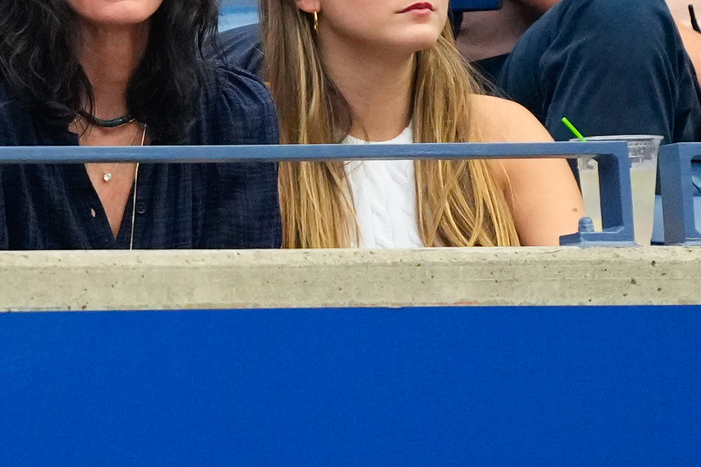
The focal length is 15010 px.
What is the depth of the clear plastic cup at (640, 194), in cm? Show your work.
Edge pixels: (638, 134), (639, 244)
Physical span ≈ 10.0 cm
Span in the image = √((639 − 638)² + (244 − 134)²) = 110 px
Distance = focal length × physical span ÷ span in the image = 15010 × 10.0 ÷ 110 = 1364.5 cm
